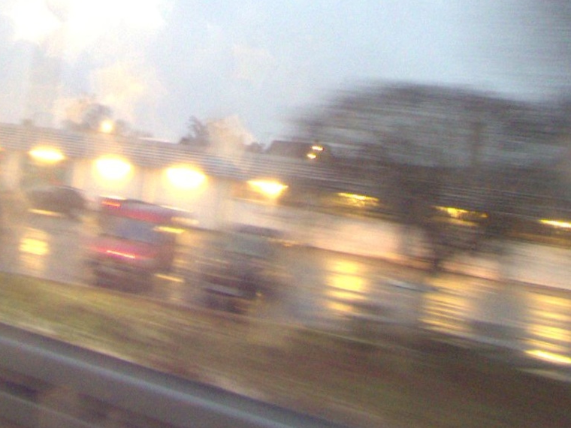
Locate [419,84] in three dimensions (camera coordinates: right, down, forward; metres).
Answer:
(2.55, -2.46, 15.21)

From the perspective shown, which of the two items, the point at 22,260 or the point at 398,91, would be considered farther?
the point at 22,260

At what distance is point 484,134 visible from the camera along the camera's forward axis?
12.6 meters

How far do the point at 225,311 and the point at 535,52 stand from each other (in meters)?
11.3

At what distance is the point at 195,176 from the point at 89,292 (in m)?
29.1

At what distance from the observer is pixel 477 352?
16049 millimetres

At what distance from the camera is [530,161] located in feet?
51.8

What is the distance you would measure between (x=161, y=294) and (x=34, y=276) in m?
2.85

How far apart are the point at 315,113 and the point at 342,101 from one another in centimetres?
69

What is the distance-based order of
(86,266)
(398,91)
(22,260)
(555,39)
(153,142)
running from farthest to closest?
(153,142)
(86,266)
(22,260)
(398,91)
(555,39)

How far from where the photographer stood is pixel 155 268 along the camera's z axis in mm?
16503

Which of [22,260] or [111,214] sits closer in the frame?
[22,260]

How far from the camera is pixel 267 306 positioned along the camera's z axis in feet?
52.4

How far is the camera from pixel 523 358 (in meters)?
16.4

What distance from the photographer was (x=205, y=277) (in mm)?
15822

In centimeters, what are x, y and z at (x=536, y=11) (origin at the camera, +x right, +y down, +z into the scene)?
(148, -118, 479)

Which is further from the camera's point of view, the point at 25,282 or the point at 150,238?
the point at 150,238

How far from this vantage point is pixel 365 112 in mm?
15458

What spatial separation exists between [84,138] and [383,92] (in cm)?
3470

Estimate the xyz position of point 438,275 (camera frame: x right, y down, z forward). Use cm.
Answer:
(289, 114, 1561)

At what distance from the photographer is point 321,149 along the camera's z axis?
15634mm

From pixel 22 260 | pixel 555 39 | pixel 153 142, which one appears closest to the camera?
pixel 555 39

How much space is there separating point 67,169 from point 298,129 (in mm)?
33324
